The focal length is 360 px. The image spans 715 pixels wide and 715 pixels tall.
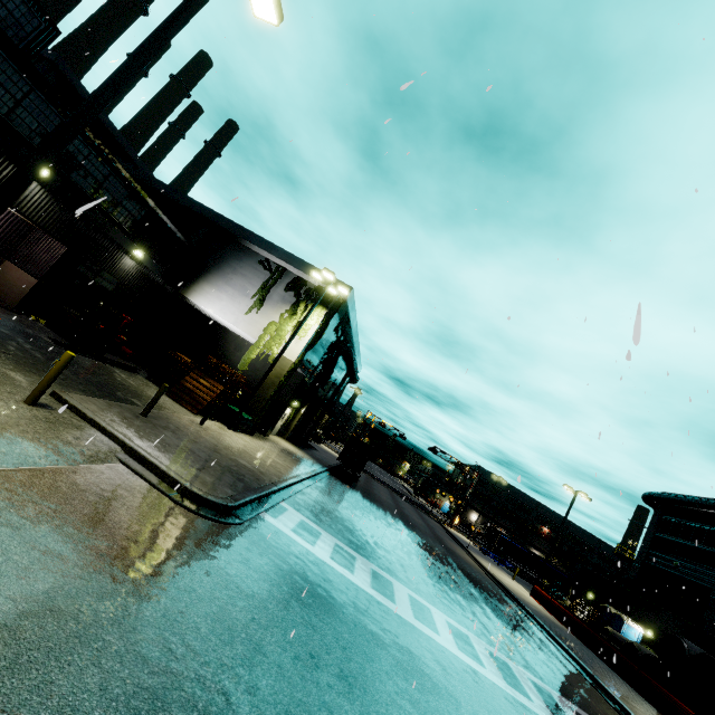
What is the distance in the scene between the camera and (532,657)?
13.5 meters

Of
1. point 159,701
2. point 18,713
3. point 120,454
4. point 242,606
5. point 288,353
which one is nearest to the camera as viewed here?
point 18,713

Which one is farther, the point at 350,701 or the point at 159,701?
the point at 350,701

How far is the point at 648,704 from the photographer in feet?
55.5

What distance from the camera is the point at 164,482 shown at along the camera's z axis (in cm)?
830

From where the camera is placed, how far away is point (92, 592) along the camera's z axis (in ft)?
14.2

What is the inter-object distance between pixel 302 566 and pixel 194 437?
21.7 feet

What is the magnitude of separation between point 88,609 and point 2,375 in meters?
7.17

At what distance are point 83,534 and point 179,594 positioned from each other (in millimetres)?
1641

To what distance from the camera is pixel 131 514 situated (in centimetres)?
640

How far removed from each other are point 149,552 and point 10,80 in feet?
52.3

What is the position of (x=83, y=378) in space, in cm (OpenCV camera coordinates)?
(-928, 70, 1210)

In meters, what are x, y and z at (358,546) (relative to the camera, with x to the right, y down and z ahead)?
(0.02, 7.11, 13.42)

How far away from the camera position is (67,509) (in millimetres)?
5477

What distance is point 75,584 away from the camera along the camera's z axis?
4285 millimetres

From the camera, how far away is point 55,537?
479cm

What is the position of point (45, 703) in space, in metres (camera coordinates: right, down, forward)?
(-2.62, 2.90, 3.00)

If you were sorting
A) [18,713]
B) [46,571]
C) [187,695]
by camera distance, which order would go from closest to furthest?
[18,713] → [187,695] → [46,571]

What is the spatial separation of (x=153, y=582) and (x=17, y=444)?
138 inches

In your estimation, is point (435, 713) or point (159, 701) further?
point (435, 713)

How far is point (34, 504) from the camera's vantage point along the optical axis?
16.9 ft

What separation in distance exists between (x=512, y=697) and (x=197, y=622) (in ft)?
28.5

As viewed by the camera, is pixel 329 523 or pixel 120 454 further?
pixel 329 523
